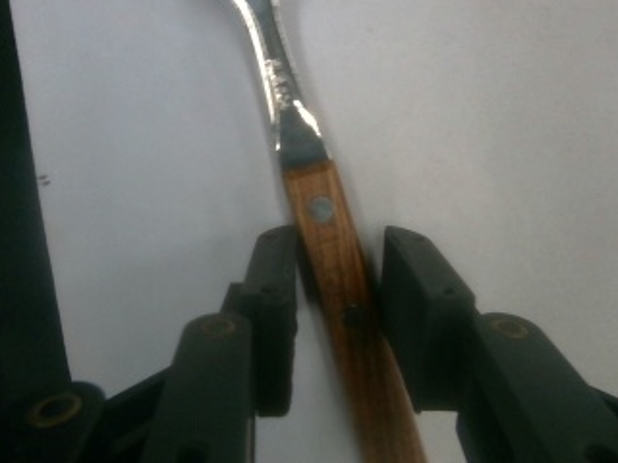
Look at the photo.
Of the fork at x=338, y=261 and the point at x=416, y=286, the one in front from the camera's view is the point at x=416, y=286.
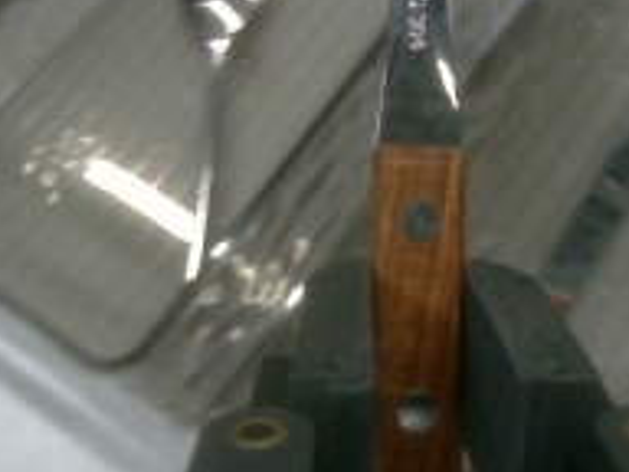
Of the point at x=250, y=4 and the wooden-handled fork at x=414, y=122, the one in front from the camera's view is the wooden-handled fork at x=414, y=122.
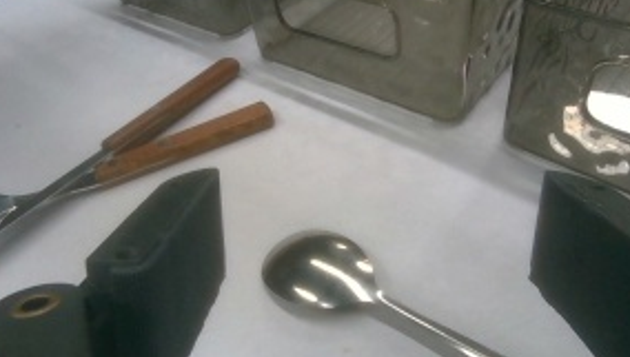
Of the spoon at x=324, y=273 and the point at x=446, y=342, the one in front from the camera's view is the point at x=446, y=342.
